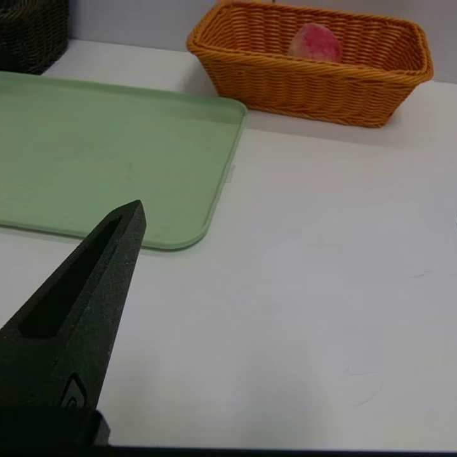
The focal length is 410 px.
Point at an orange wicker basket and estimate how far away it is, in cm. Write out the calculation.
Pixel: (350, 92)
Edges: (189, 49), (430, 78)
Size in the image = √((430 − 189)² + (78 − 49)²) = 243 px
True size ≈ 27.3 cm
Depth = focal length × true size / size in the image = 410 × 27.3 / 243 = 46.1 cm
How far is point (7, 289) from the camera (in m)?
0.327
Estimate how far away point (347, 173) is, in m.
0.459
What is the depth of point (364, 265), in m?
0.365
